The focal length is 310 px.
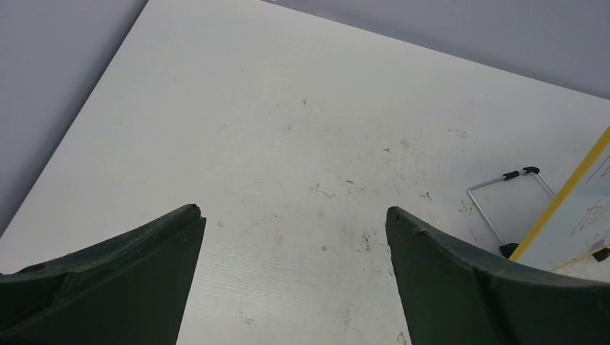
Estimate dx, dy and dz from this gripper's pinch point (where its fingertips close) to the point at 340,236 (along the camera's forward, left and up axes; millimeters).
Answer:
(270, -55, -64)

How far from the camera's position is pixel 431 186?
48.5 cm

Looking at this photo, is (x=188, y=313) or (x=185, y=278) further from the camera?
(x=188, y=313)

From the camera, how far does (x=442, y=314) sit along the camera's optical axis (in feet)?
0.28

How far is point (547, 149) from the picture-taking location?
575 mm

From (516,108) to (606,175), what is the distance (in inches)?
14.86

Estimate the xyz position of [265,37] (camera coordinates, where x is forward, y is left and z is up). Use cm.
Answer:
(56.5, 6.9, 25.4)

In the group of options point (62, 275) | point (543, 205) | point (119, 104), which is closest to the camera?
point (62, 275)

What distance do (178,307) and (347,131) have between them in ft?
1.38

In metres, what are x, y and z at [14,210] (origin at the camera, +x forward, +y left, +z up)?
(0.368, 0.345, -0.040)

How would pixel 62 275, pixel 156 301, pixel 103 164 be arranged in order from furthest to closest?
pixel 103 164, pixel 156 301, pixel 62 275

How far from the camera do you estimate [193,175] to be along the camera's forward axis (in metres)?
0.42

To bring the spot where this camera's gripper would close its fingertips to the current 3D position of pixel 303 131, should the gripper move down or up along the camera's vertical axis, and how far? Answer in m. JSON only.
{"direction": "up", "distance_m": 0.086}

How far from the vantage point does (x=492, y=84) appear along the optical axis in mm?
629

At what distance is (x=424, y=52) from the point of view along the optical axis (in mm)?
634

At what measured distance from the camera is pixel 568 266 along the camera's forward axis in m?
0.47

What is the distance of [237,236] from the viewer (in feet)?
1.29

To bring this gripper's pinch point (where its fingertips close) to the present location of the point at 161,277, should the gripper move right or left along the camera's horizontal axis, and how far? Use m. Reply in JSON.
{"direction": "left", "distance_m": 0.044}

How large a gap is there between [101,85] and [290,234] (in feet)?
1.16

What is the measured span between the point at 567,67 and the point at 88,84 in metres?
0.89

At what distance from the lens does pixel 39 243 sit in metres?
0.35

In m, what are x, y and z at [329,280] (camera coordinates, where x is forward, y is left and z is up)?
(0.391, -0.033, -0.131)

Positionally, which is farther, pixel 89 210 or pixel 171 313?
pixel 89 210

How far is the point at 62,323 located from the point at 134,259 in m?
0.03

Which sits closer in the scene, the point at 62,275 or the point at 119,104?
the point at 62,275

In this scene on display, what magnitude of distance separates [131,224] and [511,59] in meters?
0.76

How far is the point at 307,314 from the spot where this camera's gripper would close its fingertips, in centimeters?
26.3
